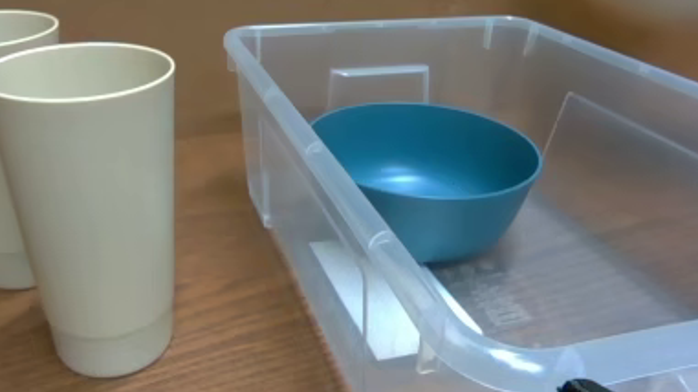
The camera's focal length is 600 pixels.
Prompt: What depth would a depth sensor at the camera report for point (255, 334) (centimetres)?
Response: 36.1

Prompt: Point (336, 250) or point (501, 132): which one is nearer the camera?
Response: point (336, 250)

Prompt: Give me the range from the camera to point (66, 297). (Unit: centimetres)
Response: 28.7

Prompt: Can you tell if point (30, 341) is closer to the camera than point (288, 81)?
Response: yes

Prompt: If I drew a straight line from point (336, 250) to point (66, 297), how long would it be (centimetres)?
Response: 13.9

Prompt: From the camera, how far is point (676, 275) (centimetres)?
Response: 42.9

